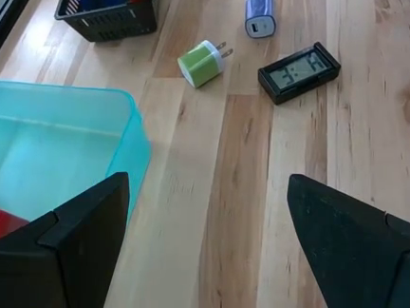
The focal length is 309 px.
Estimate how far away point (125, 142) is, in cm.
23.0
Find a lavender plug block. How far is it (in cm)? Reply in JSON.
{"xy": [259, 13], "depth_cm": 29.5}
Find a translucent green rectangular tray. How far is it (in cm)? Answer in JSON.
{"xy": [115, 117], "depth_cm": 27.9}
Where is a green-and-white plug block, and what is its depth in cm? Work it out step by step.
Pixel: (201, 63)
Edges: (184, 76), (219, 51)
Size in pixels = √((219 - 184)² + (76 - 51)²) = 43 px
Physical size ≈ 4.1 cm
Depth = focal length × physical size / size in pixels = 309 × 4.1 / 43 = 29.5 cm
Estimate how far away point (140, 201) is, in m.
0.265
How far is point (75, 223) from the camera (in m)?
0.069
